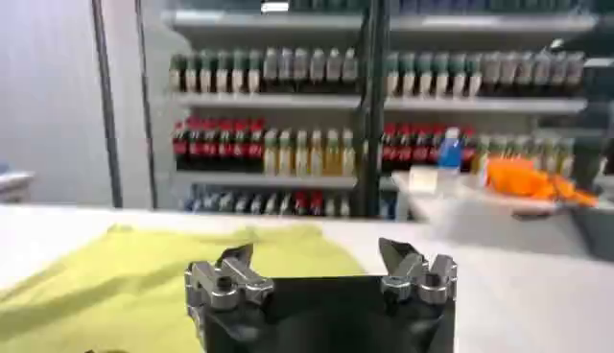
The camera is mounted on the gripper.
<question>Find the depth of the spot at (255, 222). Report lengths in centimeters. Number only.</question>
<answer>71.9</answer>
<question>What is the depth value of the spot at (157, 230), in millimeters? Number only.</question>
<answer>646</answer>
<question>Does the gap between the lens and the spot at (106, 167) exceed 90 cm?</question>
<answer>yes</answer>
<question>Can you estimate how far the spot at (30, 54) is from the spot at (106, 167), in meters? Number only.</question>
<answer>0.840</answer>
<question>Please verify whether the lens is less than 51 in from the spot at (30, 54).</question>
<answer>no</answer>
